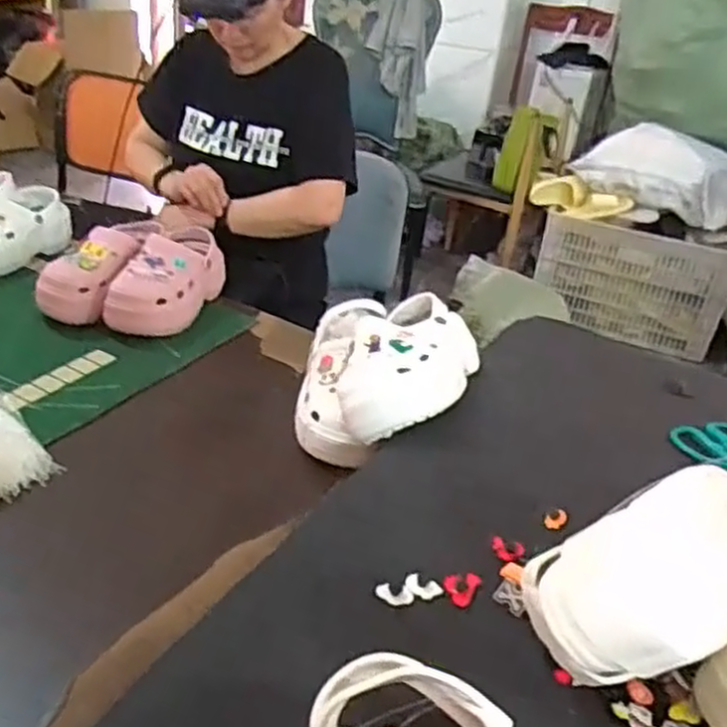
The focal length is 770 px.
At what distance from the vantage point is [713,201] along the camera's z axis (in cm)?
253.5

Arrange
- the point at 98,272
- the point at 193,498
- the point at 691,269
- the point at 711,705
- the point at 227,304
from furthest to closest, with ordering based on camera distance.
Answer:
1. the point at 691,269
2. the point at 227,304
3. the point at 98,272
4. the point at 193,498
5. the point at 711,705

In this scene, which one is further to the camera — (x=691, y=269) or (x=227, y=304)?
(x=691, y=269)

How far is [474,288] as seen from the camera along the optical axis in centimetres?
144.1

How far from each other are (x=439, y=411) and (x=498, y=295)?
64.9 centimetres

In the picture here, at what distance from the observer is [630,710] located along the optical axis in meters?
0.54

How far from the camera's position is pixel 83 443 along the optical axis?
2.949ft

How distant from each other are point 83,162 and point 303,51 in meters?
1.19

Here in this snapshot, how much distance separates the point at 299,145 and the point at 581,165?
5.260 feet

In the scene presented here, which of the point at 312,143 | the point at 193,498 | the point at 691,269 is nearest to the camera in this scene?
the point at 193,498

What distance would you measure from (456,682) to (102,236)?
925mm

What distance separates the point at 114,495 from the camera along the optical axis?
883 millimetres

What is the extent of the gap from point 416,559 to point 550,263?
84.84 inches

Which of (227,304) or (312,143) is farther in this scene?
(312,143)

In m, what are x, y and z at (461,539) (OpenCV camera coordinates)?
(0.105, 0.190, 0.825)

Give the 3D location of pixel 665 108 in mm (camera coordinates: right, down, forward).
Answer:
(992, -836, 2670)

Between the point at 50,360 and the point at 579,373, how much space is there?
69.6cm

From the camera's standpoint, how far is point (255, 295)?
1.45m

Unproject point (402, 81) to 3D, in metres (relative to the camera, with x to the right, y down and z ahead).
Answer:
(0.133, -0.997, 2.795)

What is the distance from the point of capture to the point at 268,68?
1.38m

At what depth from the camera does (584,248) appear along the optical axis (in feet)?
8.90

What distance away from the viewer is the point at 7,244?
1233 mm

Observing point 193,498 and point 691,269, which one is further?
point 691,269
